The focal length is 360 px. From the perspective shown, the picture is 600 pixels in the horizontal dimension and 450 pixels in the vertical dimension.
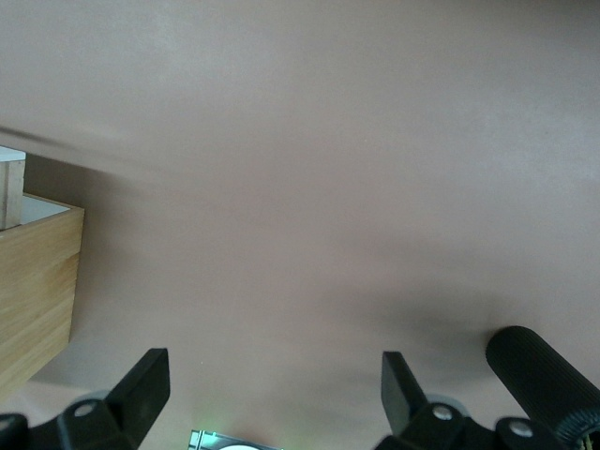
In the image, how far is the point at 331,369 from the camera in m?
0.631

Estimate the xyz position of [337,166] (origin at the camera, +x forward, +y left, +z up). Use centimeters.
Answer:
(54.0, -5.3, 8.9)

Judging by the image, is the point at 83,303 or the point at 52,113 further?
the point at 83,303

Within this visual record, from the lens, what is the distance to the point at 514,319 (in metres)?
0.594

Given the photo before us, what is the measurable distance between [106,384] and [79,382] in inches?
1.99

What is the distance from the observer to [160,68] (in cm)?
51.3

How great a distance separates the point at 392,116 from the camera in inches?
20.43

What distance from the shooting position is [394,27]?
0.489 meters

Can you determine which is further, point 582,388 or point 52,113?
point 52,113

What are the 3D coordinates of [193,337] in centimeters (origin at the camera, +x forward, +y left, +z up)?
(62.4, 18.8, -19.1)

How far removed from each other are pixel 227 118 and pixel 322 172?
0.159 meters

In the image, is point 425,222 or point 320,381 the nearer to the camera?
point 425,222

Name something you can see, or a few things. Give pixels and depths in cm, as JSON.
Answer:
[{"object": "casing", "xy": [33, 281], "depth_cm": 49.7}]

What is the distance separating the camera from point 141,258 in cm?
59.0

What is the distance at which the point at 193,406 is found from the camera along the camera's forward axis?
66.1 cm

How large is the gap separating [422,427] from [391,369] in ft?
0.108

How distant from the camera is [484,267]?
22.57 inches

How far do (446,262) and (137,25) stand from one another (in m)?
0.573
